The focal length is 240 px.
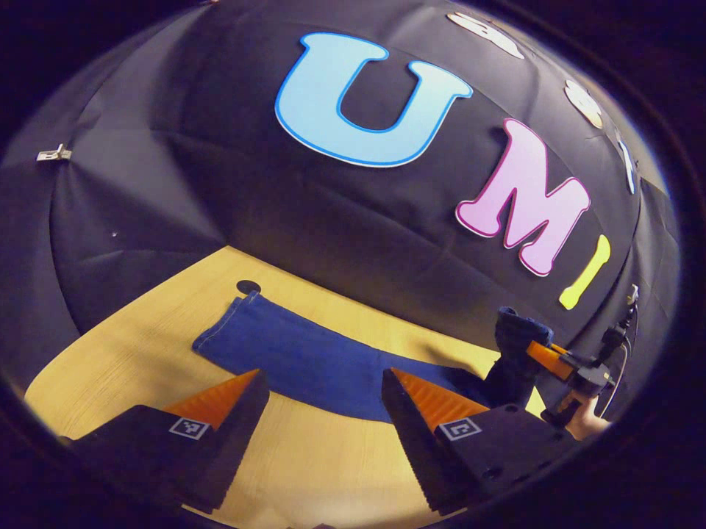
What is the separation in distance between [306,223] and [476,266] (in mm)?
395

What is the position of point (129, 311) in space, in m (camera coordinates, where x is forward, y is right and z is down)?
(0.245, -0.361, 0.086)

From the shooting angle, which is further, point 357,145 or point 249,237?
point 249,237

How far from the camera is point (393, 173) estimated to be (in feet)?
1.275

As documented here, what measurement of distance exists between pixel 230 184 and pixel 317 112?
0.255 meters

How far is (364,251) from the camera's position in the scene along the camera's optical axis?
19.94 inches

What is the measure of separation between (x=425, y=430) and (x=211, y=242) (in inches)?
25.39

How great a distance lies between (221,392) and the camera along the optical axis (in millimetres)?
98

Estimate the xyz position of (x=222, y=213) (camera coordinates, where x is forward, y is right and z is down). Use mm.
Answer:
(490, -310, -143)

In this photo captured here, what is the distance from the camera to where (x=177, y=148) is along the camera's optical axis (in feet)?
1.194

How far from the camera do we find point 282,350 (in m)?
0.363

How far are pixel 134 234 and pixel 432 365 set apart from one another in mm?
837

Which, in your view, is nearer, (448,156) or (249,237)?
(448,156)

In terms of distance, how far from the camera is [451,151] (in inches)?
14.05

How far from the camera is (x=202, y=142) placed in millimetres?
363

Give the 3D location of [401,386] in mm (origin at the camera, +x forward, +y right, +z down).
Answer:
(122, 31, 82)

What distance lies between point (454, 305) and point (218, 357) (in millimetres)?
551

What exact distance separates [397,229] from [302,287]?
284mm

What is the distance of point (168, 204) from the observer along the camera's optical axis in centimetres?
42.7

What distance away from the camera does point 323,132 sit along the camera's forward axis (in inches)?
13.49
